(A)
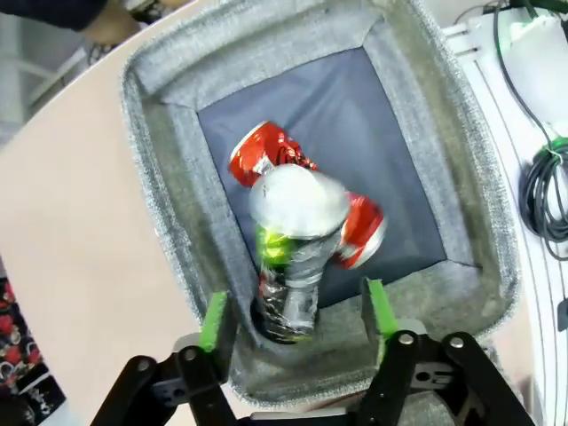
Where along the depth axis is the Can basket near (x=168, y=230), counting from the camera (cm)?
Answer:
20.9 cm
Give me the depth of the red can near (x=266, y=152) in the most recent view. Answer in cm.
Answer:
22.5 cm
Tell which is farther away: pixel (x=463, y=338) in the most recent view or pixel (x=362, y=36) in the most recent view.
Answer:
pixel (x=362, y=36) in the most recent view
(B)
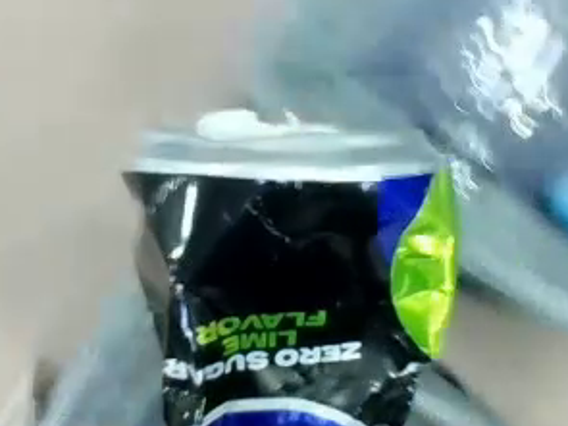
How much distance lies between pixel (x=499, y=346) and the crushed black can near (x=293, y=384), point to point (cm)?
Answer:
25.3 cm
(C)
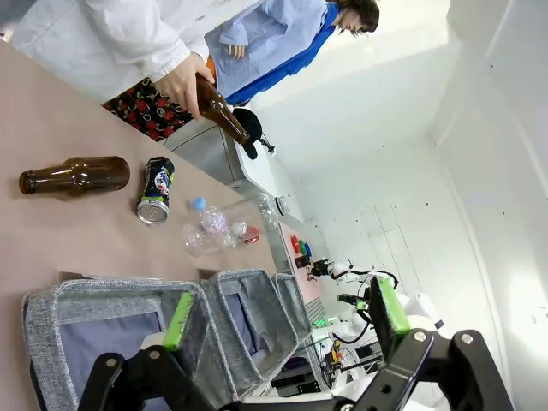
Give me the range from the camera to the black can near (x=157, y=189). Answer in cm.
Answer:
52.5 cm
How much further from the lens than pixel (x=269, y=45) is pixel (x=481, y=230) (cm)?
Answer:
174.3 cm
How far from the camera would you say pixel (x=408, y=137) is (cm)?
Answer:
337.6 cm
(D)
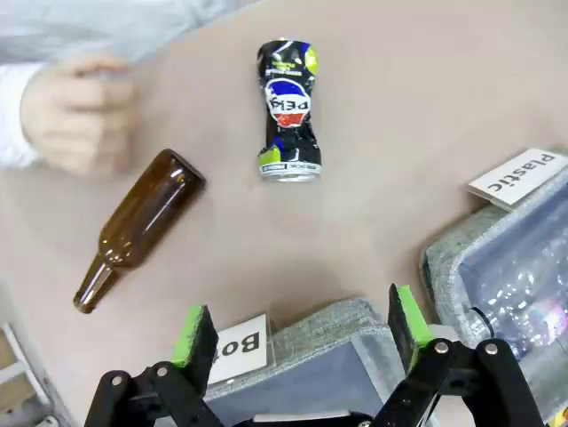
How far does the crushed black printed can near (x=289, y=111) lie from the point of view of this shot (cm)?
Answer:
27.0 cm
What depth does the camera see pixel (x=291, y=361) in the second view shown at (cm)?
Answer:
10.8 cm
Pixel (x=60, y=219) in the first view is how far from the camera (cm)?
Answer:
30.7 cm
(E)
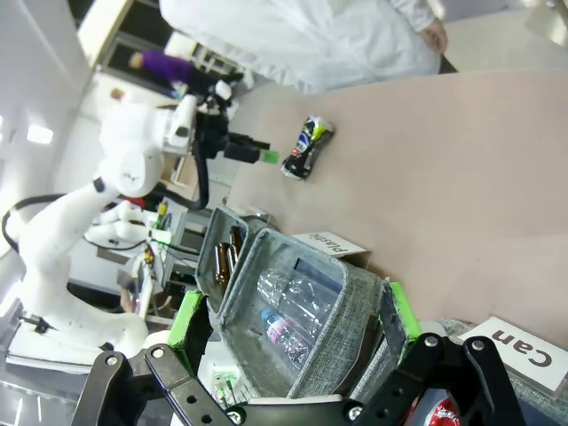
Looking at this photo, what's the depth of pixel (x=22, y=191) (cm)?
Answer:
324.8 cm
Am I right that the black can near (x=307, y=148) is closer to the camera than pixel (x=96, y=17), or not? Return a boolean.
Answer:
true
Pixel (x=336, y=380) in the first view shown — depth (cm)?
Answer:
20.7 cm
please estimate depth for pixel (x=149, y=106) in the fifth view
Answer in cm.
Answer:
54.2 cm
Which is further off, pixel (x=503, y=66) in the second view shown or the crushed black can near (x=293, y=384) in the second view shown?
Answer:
pixel (x=503, y=66) in the second view shown
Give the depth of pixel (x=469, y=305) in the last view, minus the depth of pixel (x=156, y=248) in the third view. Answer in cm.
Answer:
-22.0 cm
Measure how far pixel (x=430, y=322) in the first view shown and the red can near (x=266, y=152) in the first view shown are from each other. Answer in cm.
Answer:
18.9 cm
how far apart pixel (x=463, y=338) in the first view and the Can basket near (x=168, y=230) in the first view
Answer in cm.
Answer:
18.5 cm
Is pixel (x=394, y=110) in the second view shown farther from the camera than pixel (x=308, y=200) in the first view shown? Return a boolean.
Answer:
true
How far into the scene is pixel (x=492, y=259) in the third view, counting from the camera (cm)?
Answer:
273.5 cm
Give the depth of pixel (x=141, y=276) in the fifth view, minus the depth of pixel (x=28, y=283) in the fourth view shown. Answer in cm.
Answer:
225.4 cm
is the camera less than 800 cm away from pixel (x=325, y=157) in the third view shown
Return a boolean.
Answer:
true
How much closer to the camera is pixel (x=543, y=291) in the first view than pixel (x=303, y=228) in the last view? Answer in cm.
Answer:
25.8 cm
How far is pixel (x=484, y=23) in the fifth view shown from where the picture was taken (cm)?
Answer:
114.0 cm
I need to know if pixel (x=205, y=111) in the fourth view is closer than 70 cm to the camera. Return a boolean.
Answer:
true
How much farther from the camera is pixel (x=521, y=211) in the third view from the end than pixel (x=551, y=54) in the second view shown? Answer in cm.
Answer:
163.2 cm
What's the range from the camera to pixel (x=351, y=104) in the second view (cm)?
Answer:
30.8 cm
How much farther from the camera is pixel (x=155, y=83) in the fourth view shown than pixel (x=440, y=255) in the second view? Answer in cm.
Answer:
21.0 cm
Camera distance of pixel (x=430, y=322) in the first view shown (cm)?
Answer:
23.7 cm
